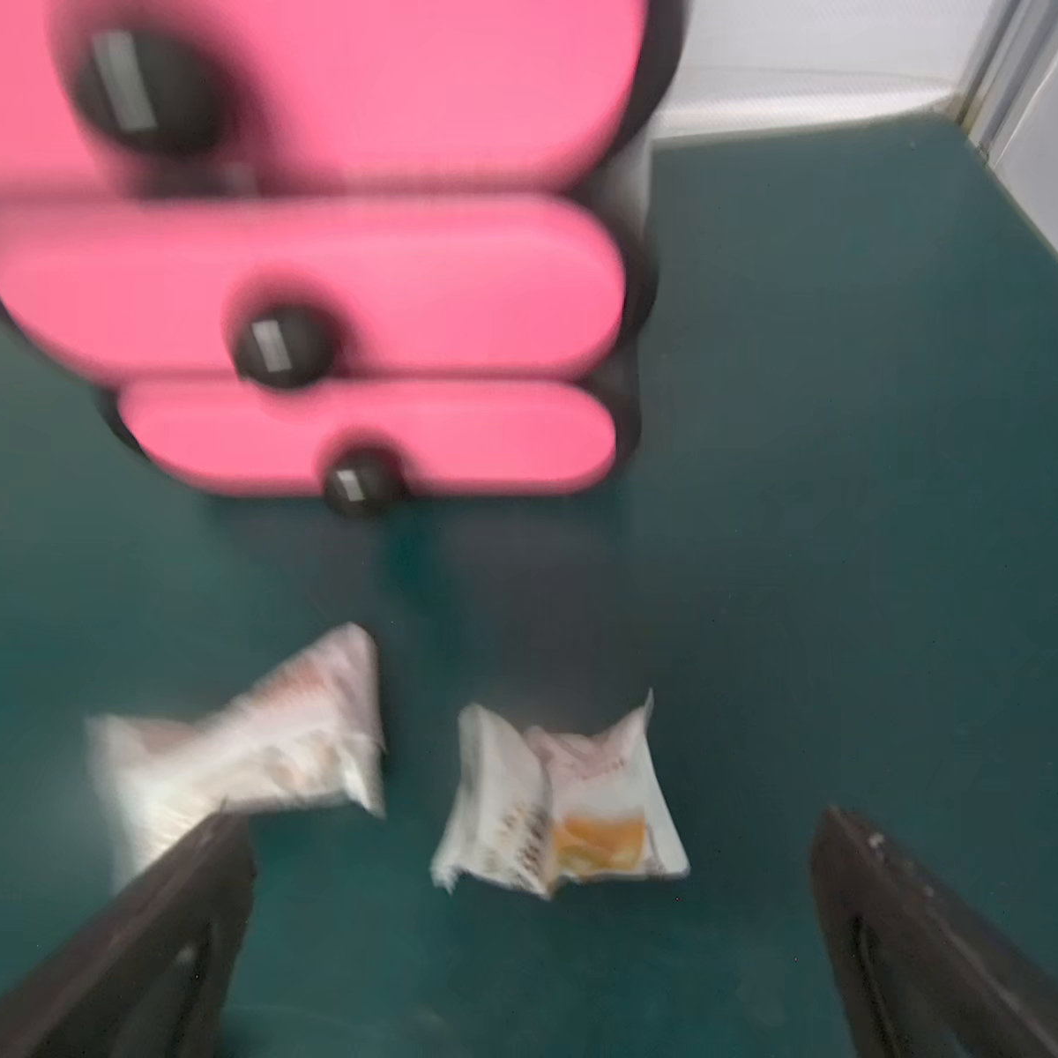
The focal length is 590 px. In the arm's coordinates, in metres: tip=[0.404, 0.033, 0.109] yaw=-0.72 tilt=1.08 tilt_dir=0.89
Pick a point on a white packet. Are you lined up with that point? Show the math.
White packet: at (558, 805)
Spot straight below the gripper: (536, 909)
Error right in the picture ~ 0.008 m
Error up in the picture ~ 0.023 m
Picture right, in the arm's axes = (cos(yaw), sin(yaw)) = (cos(-0.72), sin(-0.72)) = (0.752, -0.659)
Picture up, in the arm's axes = (-sin(yaw), cos(yaw)) = (0.659, 0.752)
Move = error right * picture right + error up * picture up = 0.008 * (0.752, -0.659) + 0.023 * (0.659, 0.752) = (0.021, 0.012) m
Goal = tip + move = (0.404, 0.033) + (0.021, 0.012) = (0.425, 0.045) m
Distance to move = sqrt(0.021**2 + 0.012**2) = 0.024 m
Lined up (within 0.02 m)? 0.024 >= 0.02, so no
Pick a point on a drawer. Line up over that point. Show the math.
Drawer: at (298, 285)
Spot straight below the gripper: (536, 909)
Error right in the picture ~ -0.062 m
Error up in the picture ~ 0.131 m
Picture right, in the arm's axes = (cos(yaw), sin(yaw)) = (cos(-0.72), sin(-0.72)) = (0.752, -0.659)
Picture up, in the arm's axes = (-sin(yaw), cos(yaw)) = (0.659, 0.752)
Move = error right * picture right + error up * picture up = -0.062 * (0.752, -0.659) + 0.131 * (0.659, 0.752) = (0.040, 0.139) m
Goal = tip + move = (0.404, 0.033) + (0.040, 0.139) = (0.444, 0.172) m
Distance to move = sqrt(0.040**2 + 0.139**2) = 0.145 m
Lined up before moving (within 0.02 m)? 0.145 >= 0.02, so no
